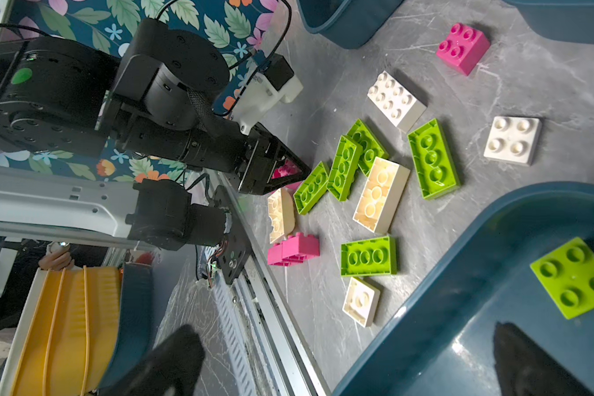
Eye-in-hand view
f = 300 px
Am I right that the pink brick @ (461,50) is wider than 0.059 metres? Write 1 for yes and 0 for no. 0
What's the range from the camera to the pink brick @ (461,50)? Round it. 0.26 metres
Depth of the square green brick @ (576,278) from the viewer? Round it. 0.16 metres
